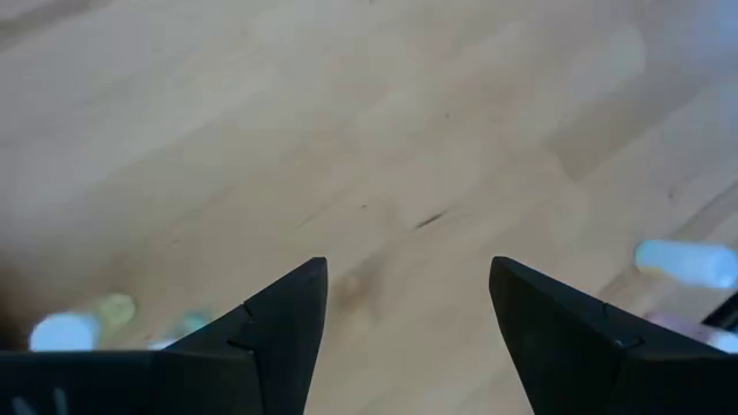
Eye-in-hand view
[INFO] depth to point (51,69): 23.5 centimeters.
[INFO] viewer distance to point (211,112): 25.6 centimeters.
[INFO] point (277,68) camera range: 26.5 centimeters.
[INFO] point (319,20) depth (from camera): 27.0 centimeters.
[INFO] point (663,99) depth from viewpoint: 33.5 centimeters.
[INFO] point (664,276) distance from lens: 31.0 centimeters.
